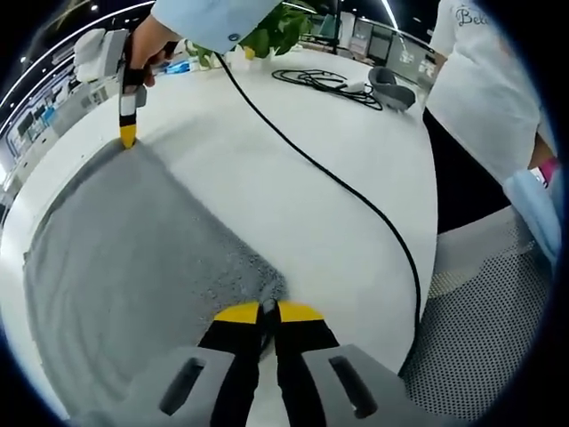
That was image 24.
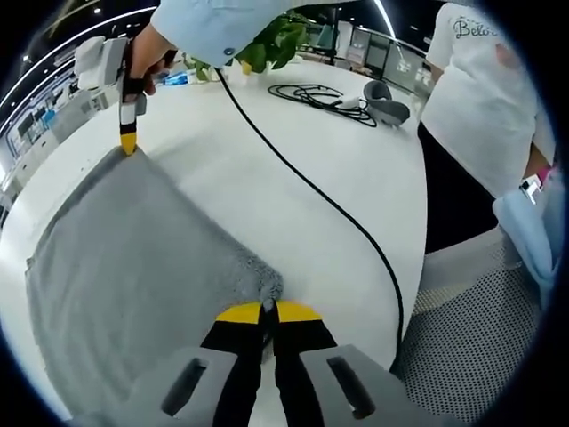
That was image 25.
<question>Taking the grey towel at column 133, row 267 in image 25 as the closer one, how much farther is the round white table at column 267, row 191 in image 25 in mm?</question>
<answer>approximately 87 mm</answer>
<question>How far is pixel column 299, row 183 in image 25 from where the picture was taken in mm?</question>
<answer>approximately 229 mm</answer>
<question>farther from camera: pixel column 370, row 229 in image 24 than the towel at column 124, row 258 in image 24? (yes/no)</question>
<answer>yes</answer>
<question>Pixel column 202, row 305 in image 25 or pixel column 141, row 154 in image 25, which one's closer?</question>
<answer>pixel column 202, row 305 in image 25</answer>
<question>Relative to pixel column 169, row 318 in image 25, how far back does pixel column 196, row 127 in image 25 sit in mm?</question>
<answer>approximately 193 mm</answer>
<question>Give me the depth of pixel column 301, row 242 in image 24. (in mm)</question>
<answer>approximately 154 mm</answer>
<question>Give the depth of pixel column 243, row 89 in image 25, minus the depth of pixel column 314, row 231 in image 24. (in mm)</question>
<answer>304 mm</answer>
